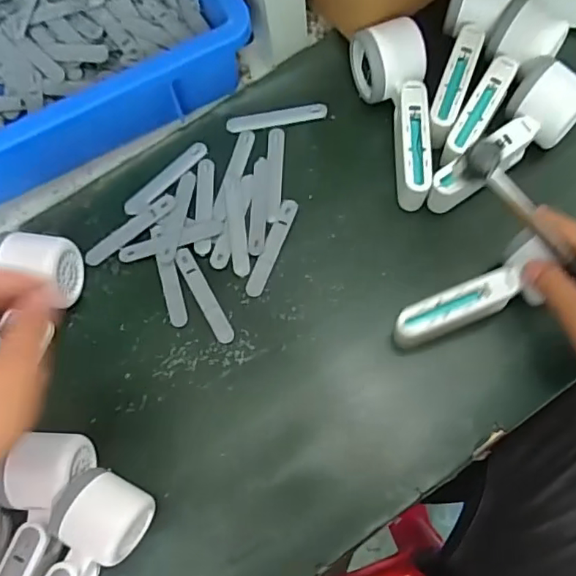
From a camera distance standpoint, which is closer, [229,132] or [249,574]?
[249,574]

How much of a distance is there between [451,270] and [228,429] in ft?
0.784

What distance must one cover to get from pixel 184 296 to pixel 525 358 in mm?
304

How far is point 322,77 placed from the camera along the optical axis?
553mm

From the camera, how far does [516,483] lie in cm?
49.1

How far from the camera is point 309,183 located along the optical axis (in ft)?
1.688

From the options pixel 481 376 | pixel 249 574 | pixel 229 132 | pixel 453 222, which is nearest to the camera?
pixel 249 574

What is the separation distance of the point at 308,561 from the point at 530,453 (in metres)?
0.263

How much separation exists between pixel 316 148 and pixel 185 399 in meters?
0.265

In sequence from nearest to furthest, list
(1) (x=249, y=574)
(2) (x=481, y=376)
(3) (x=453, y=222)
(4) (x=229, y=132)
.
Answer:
(1) (x=249, y=574), (2) (x=481, y=376), (3) (x=453, y=222), (4) (x=229, y=132)

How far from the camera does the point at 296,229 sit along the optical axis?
0.498 meters

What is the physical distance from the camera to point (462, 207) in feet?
1.601

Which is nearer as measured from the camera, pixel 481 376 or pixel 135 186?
pixel 481 376

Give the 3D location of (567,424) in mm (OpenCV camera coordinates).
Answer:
(282, 138, 490)

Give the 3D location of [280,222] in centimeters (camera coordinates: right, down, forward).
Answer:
(-0.5, -5.4, 50.1)

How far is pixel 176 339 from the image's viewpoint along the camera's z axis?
47.3 centimetres

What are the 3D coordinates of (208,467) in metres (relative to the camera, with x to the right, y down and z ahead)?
(-0.066, 0.153, 0.428)

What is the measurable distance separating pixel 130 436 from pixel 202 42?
13.21 inches

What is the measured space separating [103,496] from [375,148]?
0.389 metres

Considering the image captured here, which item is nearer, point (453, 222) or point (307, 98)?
point (453, 222)

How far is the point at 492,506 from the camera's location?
49.3 cm

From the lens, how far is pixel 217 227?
1.649 feet

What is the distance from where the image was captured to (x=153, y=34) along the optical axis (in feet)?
1.810
